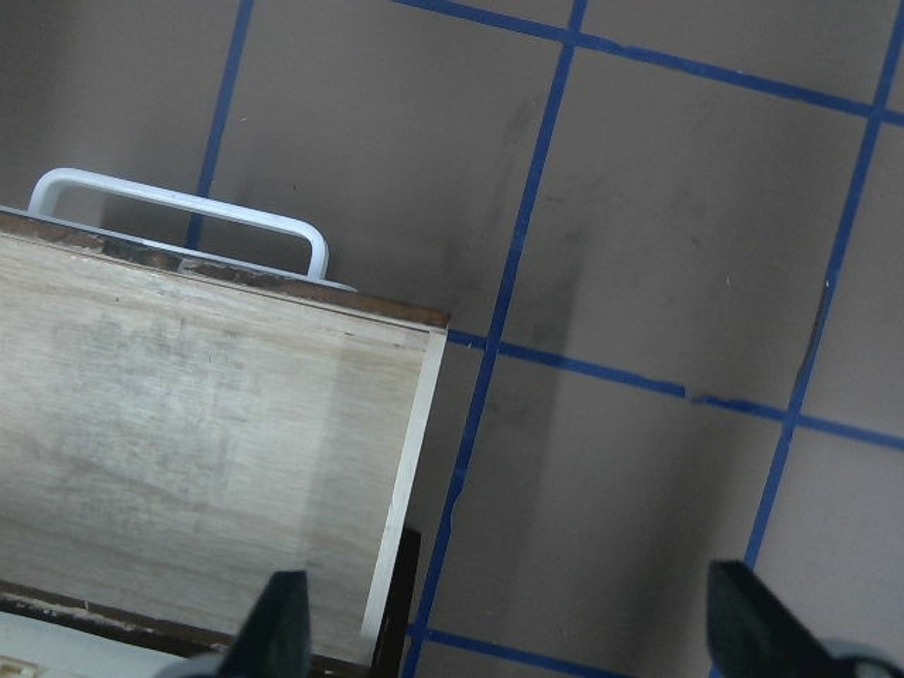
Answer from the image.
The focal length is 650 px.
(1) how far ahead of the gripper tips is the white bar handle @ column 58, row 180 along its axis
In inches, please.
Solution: Approx. 8.6 in.
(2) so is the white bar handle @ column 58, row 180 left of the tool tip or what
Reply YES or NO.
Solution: YES
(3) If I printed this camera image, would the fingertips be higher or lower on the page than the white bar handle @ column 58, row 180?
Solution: Lower.
